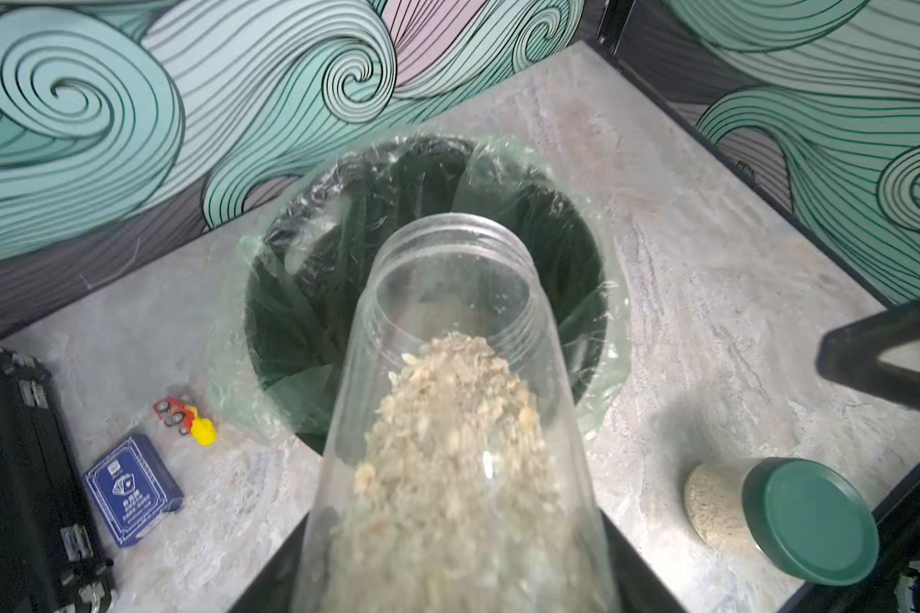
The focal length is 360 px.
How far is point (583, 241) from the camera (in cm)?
21.0
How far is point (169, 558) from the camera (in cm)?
37.0
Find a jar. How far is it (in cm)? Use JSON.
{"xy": [775, 511], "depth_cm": 27.8}
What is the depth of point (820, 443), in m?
0.399
